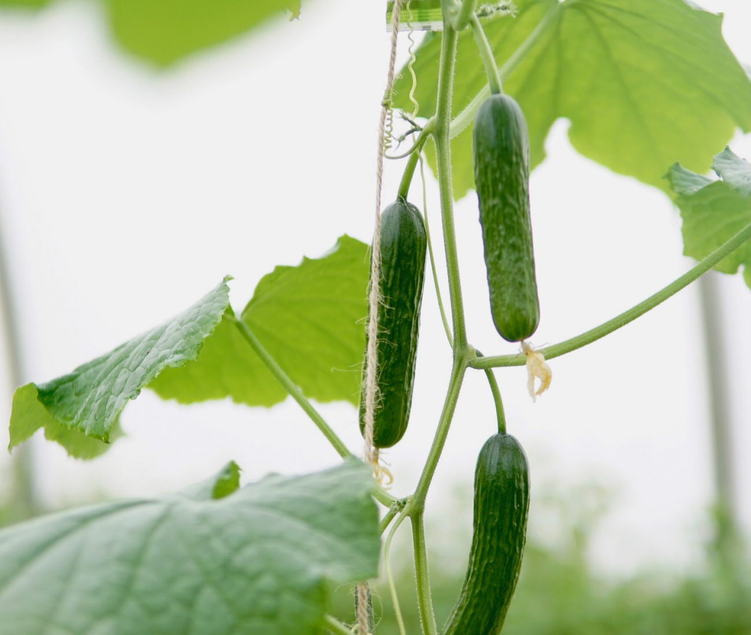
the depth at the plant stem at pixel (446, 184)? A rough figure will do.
66 cm
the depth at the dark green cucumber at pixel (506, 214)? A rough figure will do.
63 cm
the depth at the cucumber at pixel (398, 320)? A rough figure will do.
69 cm
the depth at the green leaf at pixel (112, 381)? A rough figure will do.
73 cm
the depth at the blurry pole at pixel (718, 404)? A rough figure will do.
249 cm
